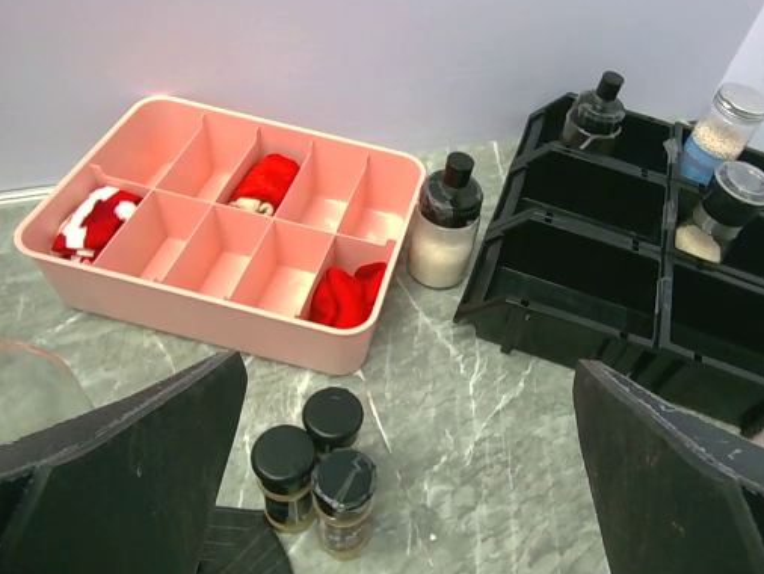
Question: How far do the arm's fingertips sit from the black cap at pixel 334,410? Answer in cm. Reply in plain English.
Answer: The gap is 26.1 cm.

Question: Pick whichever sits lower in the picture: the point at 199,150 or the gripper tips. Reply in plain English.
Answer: In the picture, the gripper tips appear lower than the point at 199,150.

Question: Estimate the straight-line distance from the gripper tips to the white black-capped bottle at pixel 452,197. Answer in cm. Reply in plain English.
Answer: I'd put it at 39.9 cm.

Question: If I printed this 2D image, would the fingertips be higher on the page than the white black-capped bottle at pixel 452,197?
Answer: No.

